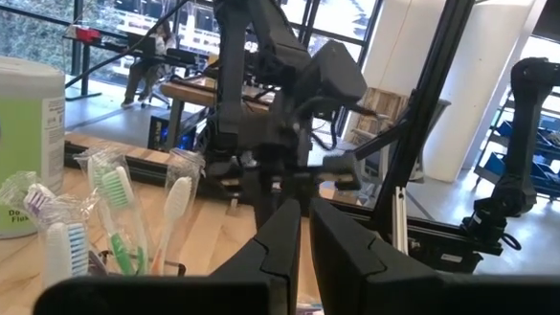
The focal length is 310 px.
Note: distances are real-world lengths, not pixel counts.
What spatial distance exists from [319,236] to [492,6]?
458.3cm

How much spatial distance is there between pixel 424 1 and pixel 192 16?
2786 mm

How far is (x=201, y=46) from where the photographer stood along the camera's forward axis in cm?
375.9

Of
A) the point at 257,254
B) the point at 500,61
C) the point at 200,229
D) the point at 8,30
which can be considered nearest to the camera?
the point at 257,254

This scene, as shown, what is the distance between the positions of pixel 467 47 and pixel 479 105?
2.341 ft

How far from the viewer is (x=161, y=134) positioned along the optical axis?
236.6 cm

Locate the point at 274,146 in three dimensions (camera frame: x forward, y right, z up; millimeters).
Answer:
(334, -6, 12)

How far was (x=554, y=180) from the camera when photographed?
148.97 inches

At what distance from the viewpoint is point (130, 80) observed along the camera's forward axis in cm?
376.0

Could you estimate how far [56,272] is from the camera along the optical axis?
0.484 feet

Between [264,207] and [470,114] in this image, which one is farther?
[470,114]

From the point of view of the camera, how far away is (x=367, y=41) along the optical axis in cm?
394.6

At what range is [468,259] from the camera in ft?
2.19

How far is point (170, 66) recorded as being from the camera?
3622 mm

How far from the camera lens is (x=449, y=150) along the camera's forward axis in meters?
3.94

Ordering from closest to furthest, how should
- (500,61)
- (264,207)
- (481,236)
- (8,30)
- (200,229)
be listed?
(264,207)
(200,229)
(481,236)
(500,61)
(8,30)

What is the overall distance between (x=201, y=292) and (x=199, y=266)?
0.43 m

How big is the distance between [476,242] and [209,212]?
568 mm

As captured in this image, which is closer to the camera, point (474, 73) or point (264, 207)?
point (264, 207)

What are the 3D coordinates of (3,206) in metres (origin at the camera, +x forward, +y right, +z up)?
(0.370, -0.335, -0.059)

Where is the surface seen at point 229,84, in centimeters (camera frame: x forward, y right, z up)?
(58.0, -9.5, 13.6)

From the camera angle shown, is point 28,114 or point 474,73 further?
point 474,73

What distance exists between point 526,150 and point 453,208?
3.12 metres
